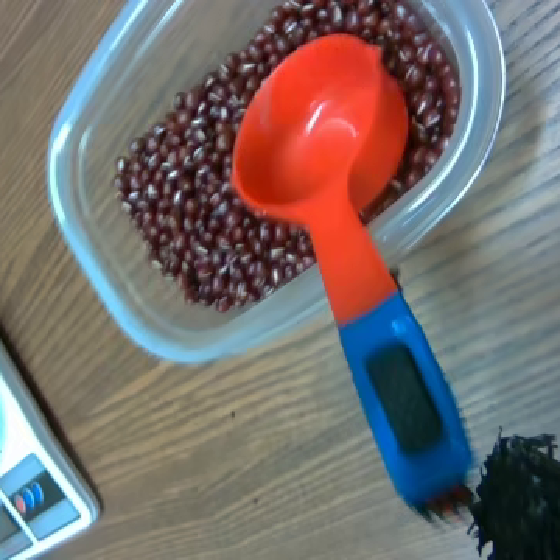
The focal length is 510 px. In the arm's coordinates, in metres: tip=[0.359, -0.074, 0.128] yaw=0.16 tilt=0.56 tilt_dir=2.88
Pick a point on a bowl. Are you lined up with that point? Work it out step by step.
Bowl: pixel (170, 39)
Where the gripper would land: (412, 300)
Error right in the picture ≈ -0.080 m
Error up in the picture ≈ 0.101 m
Picture right, in the arm's axes = (cos(yaw), sin(yaw)) = (cos(0.16), sin(0.16)) = (0.987, 0.159)
Picture up, in the arm's axes = (-sin(yaw), cos(yaw)) = (-0.159, 0.987)
Move = error right × picture right + error up × picture up = -0.080 × (0.987, 0.159) + 0.101 × (-0.159, 0.987) = (-0.095, 0.087) m
Goal = tip + move = (0.359, -0.074) + (-0.095, 0.087) = (0.264, 0.013) m
Distance to move = √((-0.095)² + 0.087²) = 0.129 m
Lined up (within 0.02 m)? 0.129 ≥ 0.02, so no
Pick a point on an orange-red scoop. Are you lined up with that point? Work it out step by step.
Orange-red scoop: pixel (321, 137)
Where the gripper would land: (412, 300)
Error right in the picture ≈ -0.027 m
Error up in the picture ≈ 0.065 m
Picture right, in the arm's axes = (cos(yaw), sin(yaw)) = (cos(0.16), sin(0.16)) = (0.987, 0.159)
Picture up, in the arm's axes = (-sin(yaw), cos(yaw)) = (-0.159, 0.987)
Move = error right × picture right + error up × picture up = -0.027 × (0.987, 0.159) + 0.065 × (-0.159, 0.987) = (-0.037, 0.060) m
Goal = tip + move = (0.359, -0.074) + (-0.037, 0.060) = (0.322, -0.014) m
Distance to move = √((-0.037)² + 0.060²) = 0.070 m
Lined up (within 0.02 m)? 0.070 ≥ 0.02, so no
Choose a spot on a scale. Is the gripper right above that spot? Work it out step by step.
Scale: pixel (41, 507)
Where the gripper would land: (412, 300)
Error right in the picture ≈ -0.241 m
Error up in the picture ≈ -0.183 m
Picture right, in the arm's axes = (cos(yaw), sin(yaw)) = (cos(0.16), sin(0.16)) = (0.987, 0.159)
Picture up, in the arm's axes = (-sin(yaw), cos(yaw)) = (-0.159, 0.987)
Move = error right × picture right + error up × picture up = -0.241 × (0.987, 0.159) + (-0.183) × (-0.159, 0.987) = (-0.209, -0.219) m
Goal = tip + move = (0.359, -0.074) + (-0.209, -0.219) = (0.150, -0.293) m
Distance to move = √((-0.209)² + (-0.219)²) = 0.303 m
Lined up (within 0.02 m)? 0.303 ≥ 0.02, so no
